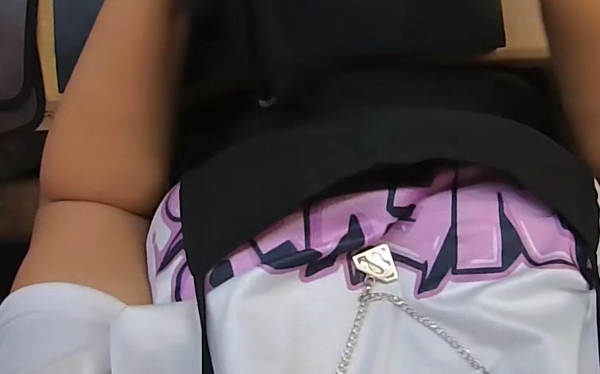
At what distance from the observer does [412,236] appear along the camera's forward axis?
0.218m

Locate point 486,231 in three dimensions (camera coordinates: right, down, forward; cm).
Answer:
(8.7, 2.4, 20.1)

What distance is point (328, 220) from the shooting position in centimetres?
21.8

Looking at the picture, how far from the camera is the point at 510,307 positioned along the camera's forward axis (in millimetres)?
178

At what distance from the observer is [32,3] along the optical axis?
36.5 centimetres

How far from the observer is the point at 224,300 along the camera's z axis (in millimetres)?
203

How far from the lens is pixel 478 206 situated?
0.208 metres

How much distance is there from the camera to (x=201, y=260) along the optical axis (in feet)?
0.745

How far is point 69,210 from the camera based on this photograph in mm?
287

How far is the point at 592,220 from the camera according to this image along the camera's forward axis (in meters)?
0.206

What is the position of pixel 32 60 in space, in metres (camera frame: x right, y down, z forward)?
(-0.273, -0.110, 0.381)

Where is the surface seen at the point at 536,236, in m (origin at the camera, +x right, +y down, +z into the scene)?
(0.113, 0.028, 0.198)
